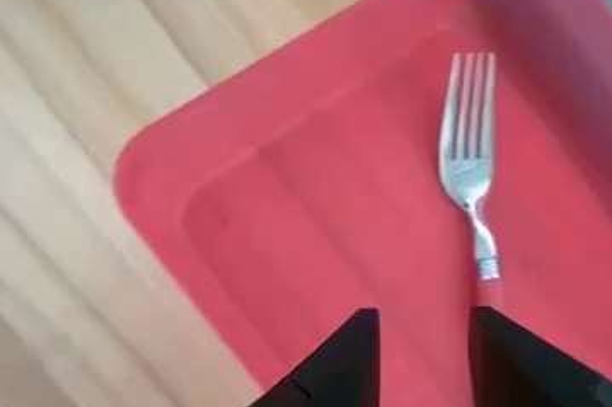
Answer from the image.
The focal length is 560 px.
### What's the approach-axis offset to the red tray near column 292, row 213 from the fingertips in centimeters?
Roughly 12.7 cm

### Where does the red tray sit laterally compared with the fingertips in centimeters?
Left 4.7 cm

